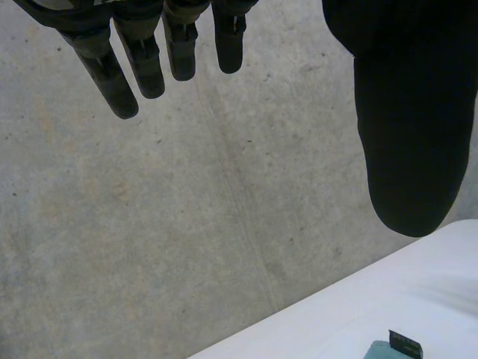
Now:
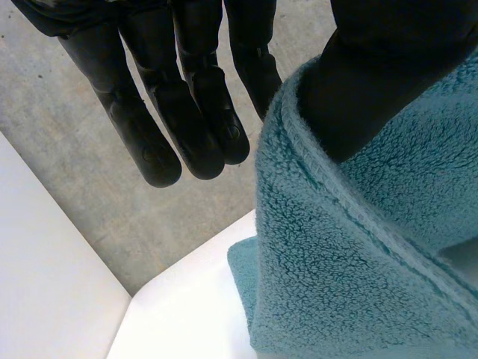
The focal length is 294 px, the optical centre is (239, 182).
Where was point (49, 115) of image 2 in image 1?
[9, 232]
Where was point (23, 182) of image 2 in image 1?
out of view
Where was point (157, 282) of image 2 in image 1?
out of view
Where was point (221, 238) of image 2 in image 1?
out of view
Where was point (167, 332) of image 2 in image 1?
out of view
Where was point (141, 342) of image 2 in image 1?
out of view
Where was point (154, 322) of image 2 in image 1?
out of view
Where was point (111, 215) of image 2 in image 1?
[37, 344]
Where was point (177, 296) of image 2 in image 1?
out of view
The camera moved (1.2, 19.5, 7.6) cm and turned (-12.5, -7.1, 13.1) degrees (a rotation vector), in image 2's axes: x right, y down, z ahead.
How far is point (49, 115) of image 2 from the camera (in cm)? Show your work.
In image 1: (9, 232)
Lens distortion: small
With the camera's turn undone = (9, 232) rotated by (12.5, 7.1, -13.1) degrees = (76, 208)
Shift in y = 208 − 115 = 93 px
Pixels from centre = 208 − 182 = 26 px
Depth = (focal length × move down − pixels from centre × move ahead) / shift = (294 × 19.5 − 26 × 7.6) / 93 = (5733 − 197.6) / 93 = 5535.4 / 93 = 59.5 cm
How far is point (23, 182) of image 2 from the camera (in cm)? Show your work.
In image 1: out of view, so can't triangulate
Estimated depth ≈ 54.7 cm
